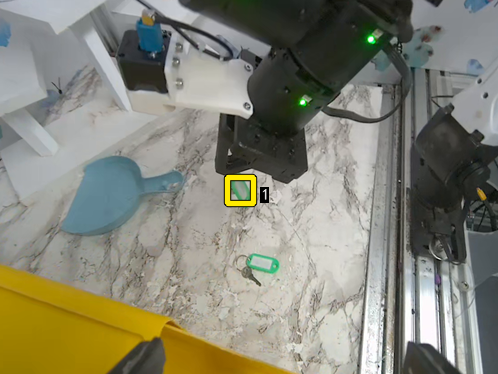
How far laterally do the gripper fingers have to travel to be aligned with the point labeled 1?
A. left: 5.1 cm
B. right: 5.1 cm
A. left: 5.1 cm
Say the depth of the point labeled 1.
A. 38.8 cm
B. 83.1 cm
A. 38.8 cm
